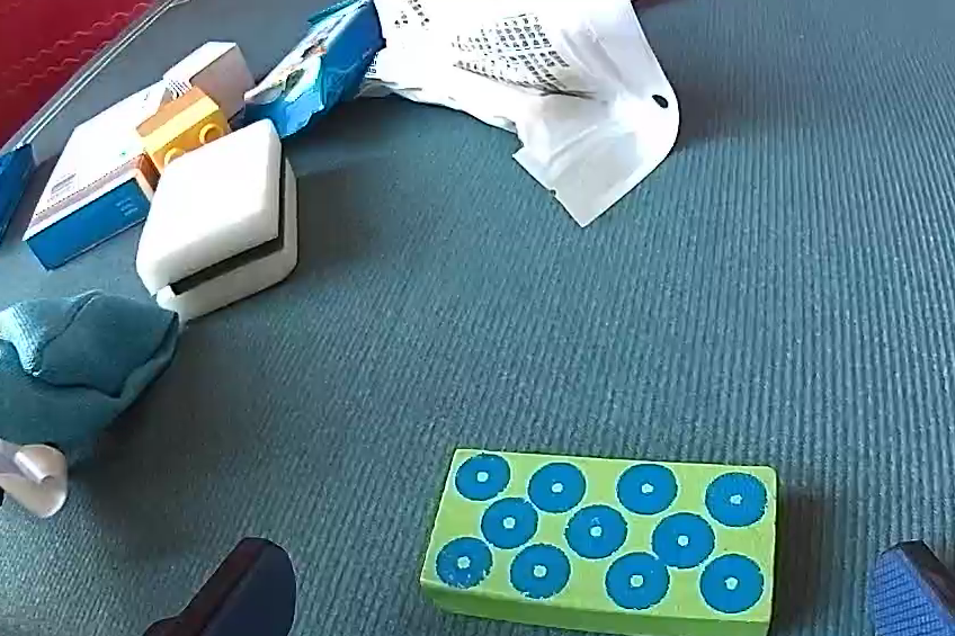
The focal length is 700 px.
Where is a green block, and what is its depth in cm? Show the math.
Pixel: (619, 546)
Edge pixels: (594, 631), (604, 458)
Apparent span = √((604 − 594)² + (631 − 458)²) = 173 px
True span ≈ 3.1 cm
Depth = focal length × true span ÷ apparent span = 700 × 3.1 ÷ 173 = 12.5 cm
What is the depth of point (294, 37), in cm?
33.5
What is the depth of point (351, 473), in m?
0.151
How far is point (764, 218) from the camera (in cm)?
18.3
